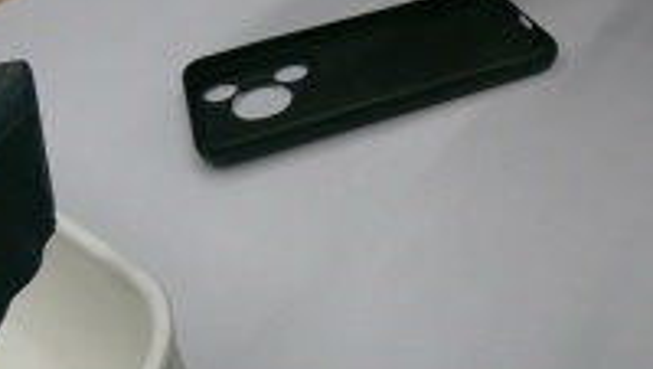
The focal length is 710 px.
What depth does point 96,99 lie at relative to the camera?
14.48 inches

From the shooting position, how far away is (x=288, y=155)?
303 mm

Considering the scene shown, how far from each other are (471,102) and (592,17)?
87 millimetres

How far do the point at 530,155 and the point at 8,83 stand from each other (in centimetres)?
22.6

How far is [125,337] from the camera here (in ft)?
0.491

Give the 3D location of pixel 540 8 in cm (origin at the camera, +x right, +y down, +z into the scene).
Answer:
(10.9, -9.0, 35.5)

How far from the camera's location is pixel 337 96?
0.327m

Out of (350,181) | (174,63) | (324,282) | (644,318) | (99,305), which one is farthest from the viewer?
(174,63)

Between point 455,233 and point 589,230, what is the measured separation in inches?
1.77

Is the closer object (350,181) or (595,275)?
(595,275)

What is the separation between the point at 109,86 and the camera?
37.7cm

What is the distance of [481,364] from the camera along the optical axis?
21.2 centimetres

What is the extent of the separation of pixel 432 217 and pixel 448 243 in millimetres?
14

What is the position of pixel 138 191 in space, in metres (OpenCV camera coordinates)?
(-0.080, 0.002, 0.305)

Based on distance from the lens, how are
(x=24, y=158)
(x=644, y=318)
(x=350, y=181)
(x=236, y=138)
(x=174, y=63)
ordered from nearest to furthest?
(x=24, y=158), (x=644, y=318), (x=350, y=181), (x=236, y=138), (x=174, y=63)

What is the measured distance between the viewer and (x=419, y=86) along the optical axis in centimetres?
30.8

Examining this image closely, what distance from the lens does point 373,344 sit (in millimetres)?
224

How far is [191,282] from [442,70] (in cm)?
15.1

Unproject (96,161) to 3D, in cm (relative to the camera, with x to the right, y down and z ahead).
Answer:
(-10.5, -1.1, 32.6)

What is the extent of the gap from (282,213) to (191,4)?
0.211m

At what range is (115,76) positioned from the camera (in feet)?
1.260

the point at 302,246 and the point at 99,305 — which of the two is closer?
the point at 99,305
